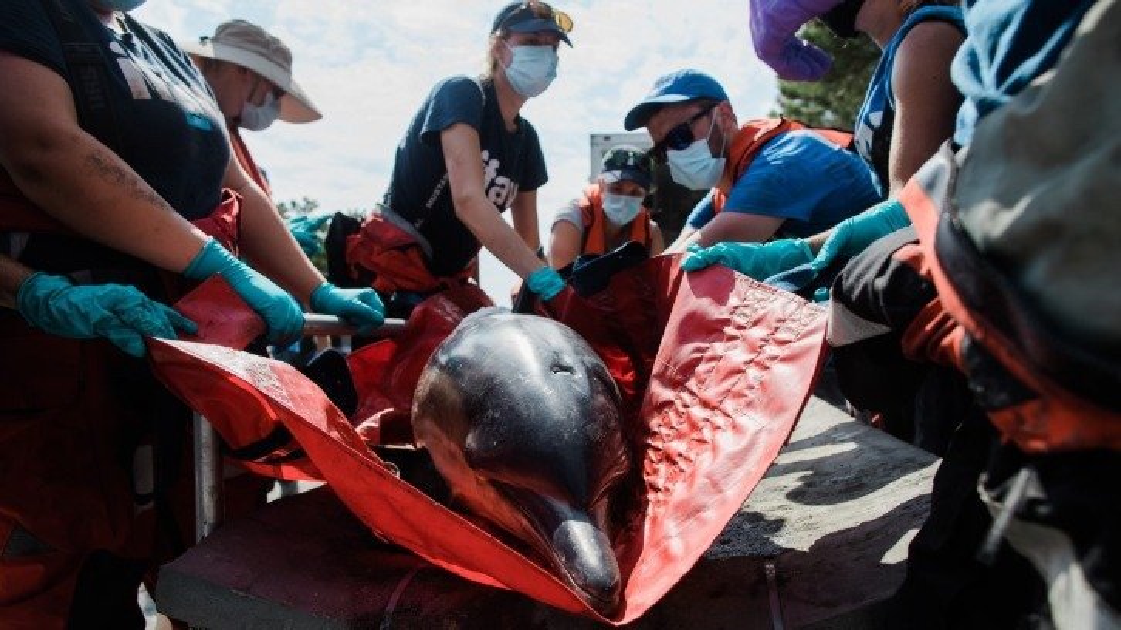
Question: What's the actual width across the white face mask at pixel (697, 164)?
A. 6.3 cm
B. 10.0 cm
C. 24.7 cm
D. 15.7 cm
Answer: D

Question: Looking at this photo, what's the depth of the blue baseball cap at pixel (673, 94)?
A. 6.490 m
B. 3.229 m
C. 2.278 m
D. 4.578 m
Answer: C

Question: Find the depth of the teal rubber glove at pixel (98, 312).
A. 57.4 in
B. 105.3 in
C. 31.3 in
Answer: A

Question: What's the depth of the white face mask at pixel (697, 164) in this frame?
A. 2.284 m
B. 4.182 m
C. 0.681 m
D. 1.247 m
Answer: A

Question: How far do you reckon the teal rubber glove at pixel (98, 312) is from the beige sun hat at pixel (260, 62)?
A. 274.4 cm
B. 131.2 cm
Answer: B

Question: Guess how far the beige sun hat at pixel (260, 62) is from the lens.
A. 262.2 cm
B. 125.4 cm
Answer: A

